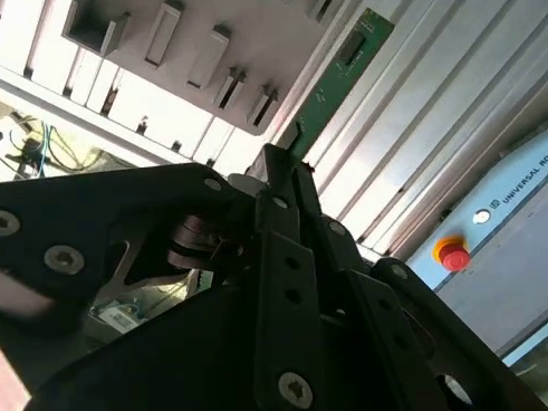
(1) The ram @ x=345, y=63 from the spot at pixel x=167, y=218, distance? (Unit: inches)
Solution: 3.9
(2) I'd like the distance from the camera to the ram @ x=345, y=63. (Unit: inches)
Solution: 6.6
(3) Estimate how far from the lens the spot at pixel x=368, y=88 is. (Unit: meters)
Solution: 0.433
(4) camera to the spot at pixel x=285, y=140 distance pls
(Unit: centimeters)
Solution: 17.4
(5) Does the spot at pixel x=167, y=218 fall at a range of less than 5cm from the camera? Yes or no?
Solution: no
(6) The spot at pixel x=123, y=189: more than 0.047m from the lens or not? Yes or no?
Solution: yes
